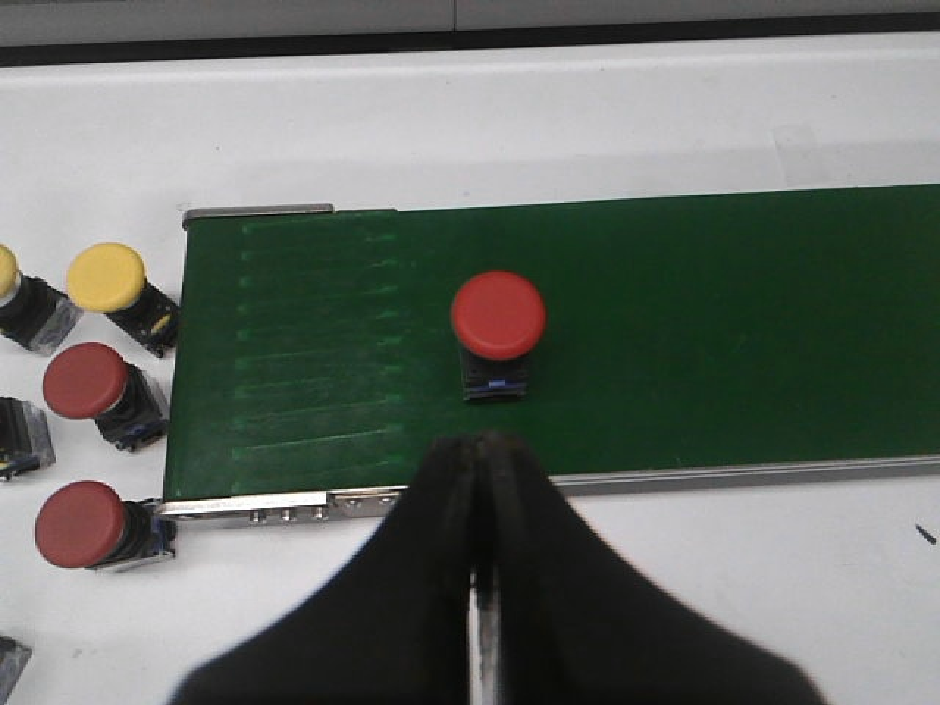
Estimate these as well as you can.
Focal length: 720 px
the red button seen at 497,312 broader than 0.075 meters
Yes or no?
No
How wide does the hand have to open to take the yellow button seen at 106,279? Roughly is fine.
Roughly 0.04 meters.
